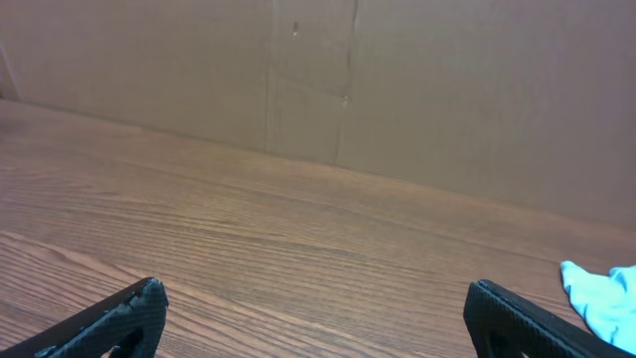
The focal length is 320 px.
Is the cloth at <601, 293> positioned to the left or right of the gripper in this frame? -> My answer: right.
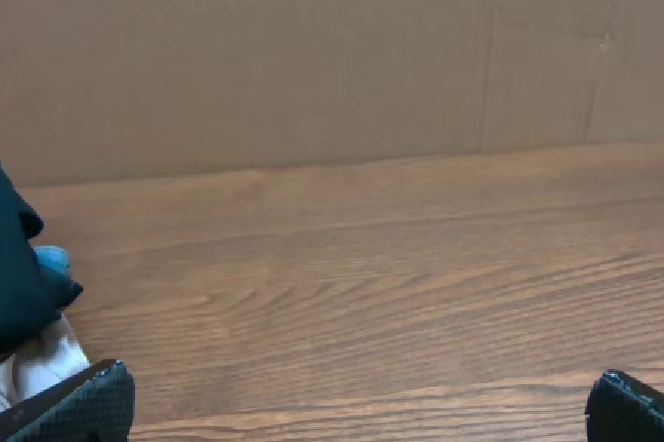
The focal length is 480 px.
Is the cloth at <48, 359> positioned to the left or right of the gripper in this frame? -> My answer: left.
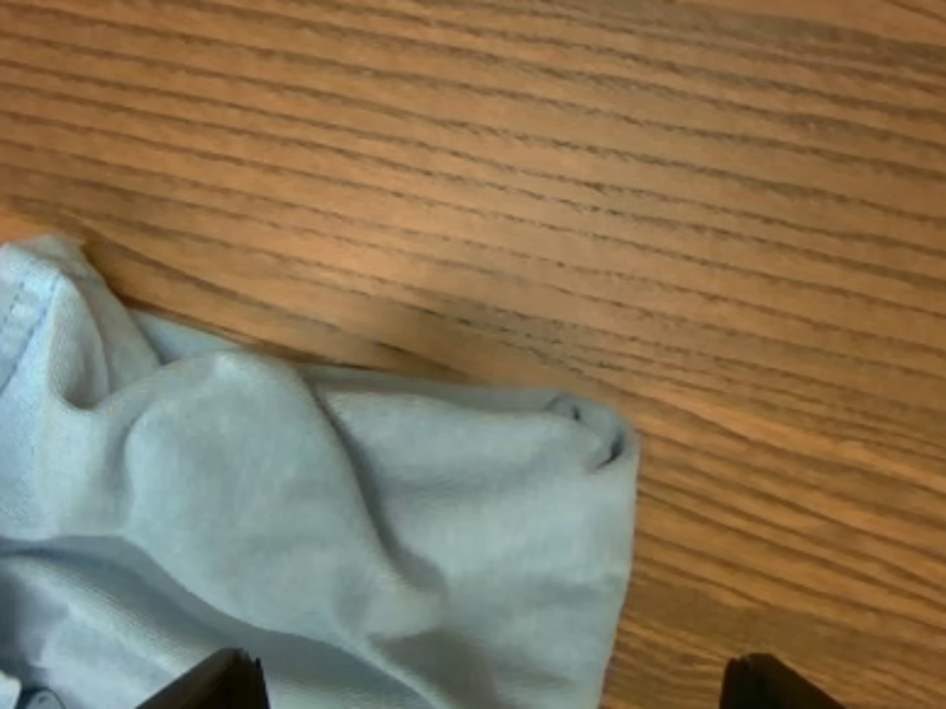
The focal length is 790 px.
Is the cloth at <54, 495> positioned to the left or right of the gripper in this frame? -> My answer: left.
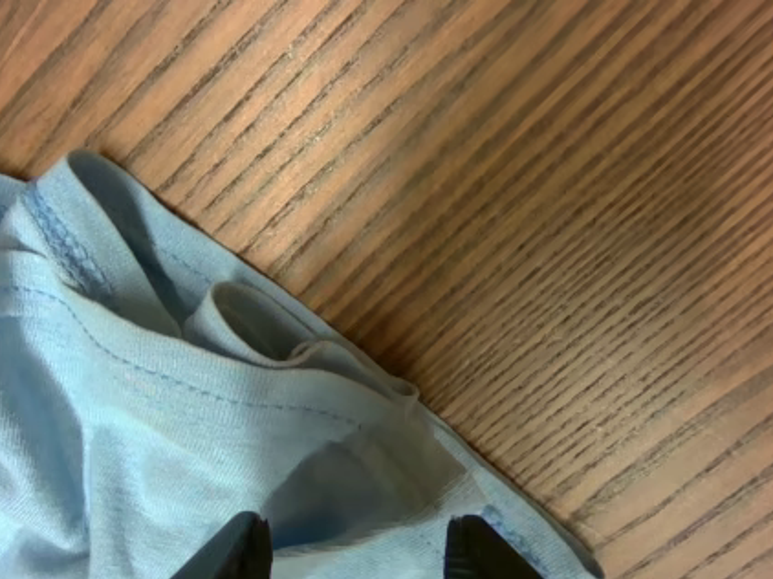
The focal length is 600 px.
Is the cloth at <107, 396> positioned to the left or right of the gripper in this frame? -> My answer: left.
